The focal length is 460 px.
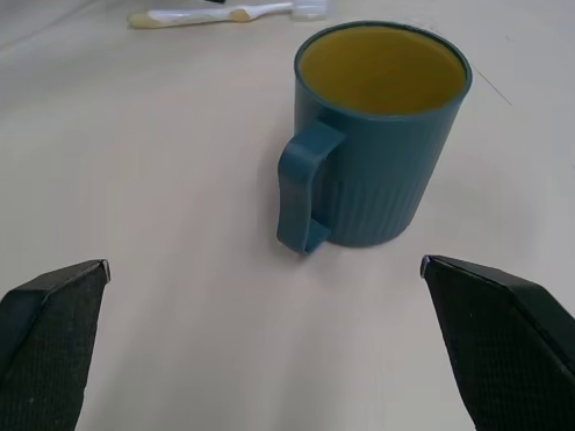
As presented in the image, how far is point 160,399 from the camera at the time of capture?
20.2 cm

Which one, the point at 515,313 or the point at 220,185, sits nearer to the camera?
the point at 515,313

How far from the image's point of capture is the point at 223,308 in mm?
233

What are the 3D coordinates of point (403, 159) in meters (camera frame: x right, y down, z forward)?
(0.051, -0.024, 0.208)

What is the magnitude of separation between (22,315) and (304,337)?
0.17 m

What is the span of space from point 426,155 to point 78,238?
0.19 meters

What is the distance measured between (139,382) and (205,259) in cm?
7.3

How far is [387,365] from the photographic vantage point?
0.718 ft

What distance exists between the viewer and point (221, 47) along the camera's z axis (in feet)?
1.24

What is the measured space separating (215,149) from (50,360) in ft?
0.80

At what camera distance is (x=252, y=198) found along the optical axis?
0.28m

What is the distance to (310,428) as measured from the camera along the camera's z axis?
0.20m

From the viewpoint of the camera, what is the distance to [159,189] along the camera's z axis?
280 mm

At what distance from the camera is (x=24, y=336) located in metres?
0.06

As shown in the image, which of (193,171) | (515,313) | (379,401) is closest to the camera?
(515,313)

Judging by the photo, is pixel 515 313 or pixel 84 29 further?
pixel 84 29

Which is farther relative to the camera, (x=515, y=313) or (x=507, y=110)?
(x=507, y=110)

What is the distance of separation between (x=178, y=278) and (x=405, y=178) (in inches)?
4.98

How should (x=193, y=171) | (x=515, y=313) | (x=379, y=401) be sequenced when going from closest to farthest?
(x=515, y=313)
(x=379, y=401)
(x=193, y=171)

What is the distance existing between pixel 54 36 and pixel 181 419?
1.137 ft

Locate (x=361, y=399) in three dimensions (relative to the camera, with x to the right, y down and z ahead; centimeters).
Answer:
(3.4, 8.4, 20.8)

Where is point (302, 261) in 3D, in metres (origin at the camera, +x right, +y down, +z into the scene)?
(0.008, 0.025, 0.251)

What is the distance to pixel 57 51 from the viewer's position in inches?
14.65
